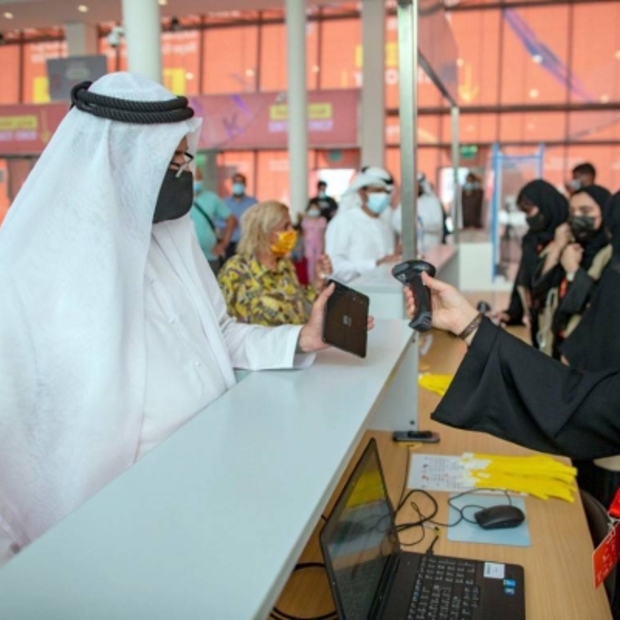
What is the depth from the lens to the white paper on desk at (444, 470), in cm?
203.1
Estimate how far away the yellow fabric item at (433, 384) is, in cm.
293.9
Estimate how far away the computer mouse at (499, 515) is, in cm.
171.7
